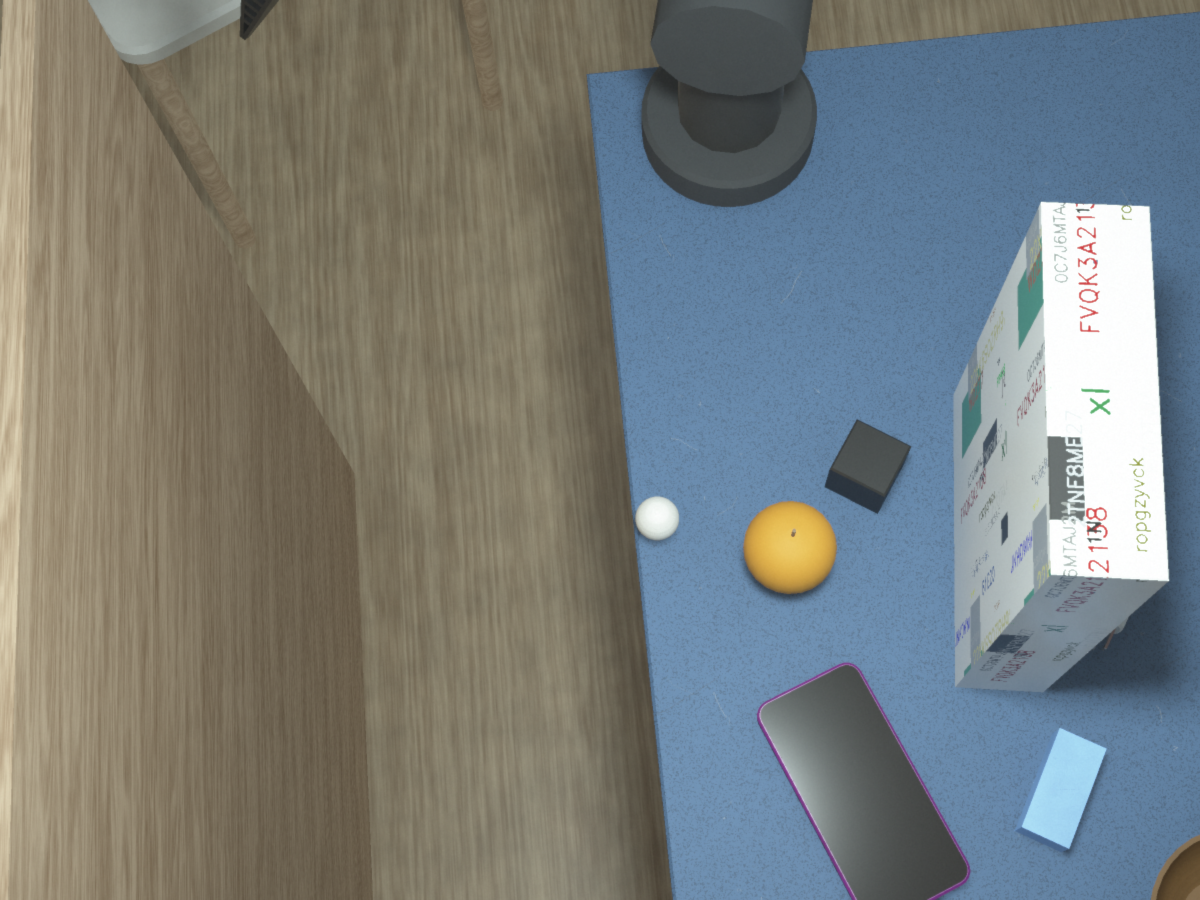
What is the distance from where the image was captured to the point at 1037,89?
3.879 feet

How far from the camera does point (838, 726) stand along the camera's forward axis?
102.3cm

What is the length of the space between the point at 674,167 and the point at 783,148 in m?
0.078

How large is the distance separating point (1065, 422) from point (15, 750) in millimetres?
558

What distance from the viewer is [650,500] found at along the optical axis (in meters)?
1.061

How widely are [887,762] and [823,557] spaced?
0.135 meters

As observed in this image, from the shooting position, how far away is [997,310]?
0.954 m

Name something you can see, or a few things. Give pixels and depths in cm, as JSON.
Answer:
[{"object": "phone", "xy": [861, 789], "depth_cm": 100.9}, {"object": "block", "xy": [1060, 790], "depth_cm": 99.2}]

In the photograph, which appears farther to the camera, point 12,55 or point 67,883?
point 12,55

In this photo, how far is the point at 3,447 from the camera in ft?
2.883

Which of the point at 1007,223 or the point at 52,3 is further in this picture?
the point at 1007,223

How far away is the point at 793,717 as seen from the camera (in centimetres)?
102.6

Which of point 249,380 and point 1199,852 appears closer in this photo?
point 1199,852

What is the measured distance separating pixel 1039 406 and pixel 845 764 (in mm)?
300

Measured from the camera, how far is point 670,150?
1137mm

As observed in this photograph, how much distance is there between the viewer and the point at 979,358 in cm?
100.7

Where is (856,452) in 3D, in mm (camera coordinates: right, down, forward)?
(167, 2, 1051)

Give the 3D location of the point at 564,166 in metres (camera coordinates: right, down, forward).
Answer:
(-0.047, -0.377, 2.145)
